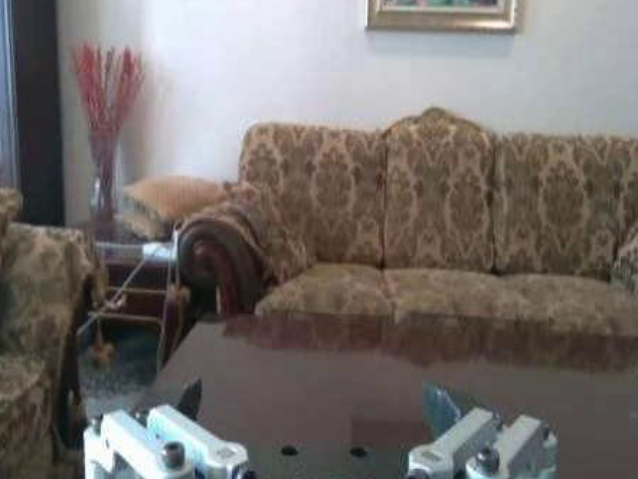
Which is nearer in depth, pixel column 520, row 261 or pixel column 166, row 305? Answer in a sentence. Pixel column 166, row 305 is in front.
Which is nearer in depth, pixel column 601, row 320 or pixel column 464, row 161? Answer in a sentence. Pixel column 601, row 320 is in front.
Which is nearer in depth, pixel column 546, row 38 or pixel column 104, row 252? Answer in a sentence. Pixel column 104, row 252 is in front.
